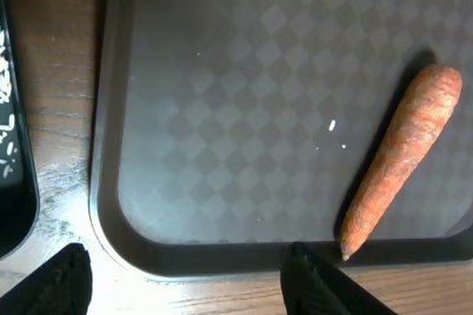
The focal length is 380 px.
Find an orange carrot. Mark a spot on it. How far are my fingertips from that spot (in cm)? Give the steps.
Where the fingertips would meet: at (179, 262), depth ≈ 9.5 cm
Orange carrot: at (421, 115), depth ≈ 21.4 cm
Forward = object depth - fingertip depth = 21.4 - 9.5 = 11.9 cm
Right of the fingertips ≈ 13.6 cm
Down from the fingertips ≈ -4.0 cm
Distance = √(forward² + right² + down²) = √(11.9² + 13.6² + (-4.0)²) = 18.5 cm
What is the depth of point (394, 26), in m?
0.23
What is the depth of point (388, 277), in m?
0.27
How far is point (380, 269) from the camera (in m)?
0.24
